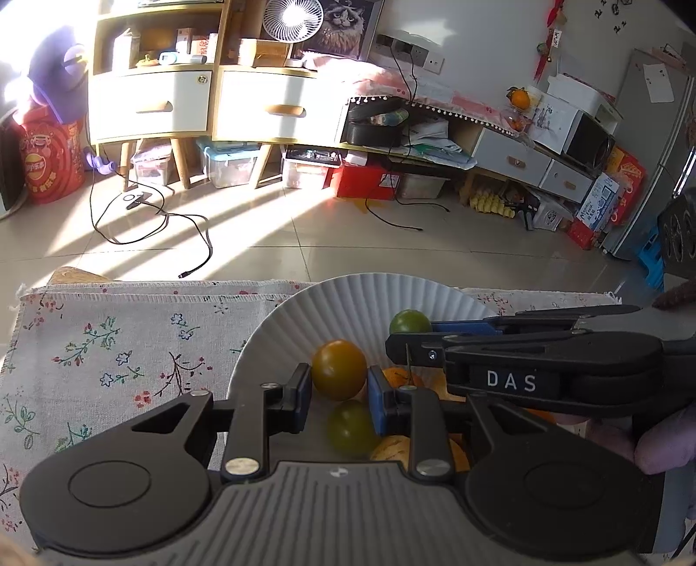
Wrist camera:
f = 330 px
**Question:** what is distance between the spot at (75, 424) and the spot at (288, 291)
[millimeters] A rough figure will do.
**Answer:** 174mm

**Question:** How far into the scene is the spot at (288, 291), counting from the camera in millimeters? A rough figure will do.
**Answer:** 238mm

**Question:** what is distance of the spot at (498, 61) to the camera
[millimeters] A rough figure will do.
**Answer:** 1014mm

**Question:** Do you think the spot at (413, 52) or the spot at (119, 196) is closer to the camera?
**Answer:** The spot at (119, 196)

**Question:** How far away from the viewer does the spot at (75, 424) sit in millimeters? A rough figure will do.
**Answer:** 126mm

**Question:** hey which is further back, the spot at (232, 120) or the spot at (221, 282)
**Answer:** The spot at (232, 120)

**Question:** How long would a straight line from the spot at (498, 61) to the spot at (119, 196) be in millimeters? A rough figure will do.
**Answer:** 1583mm

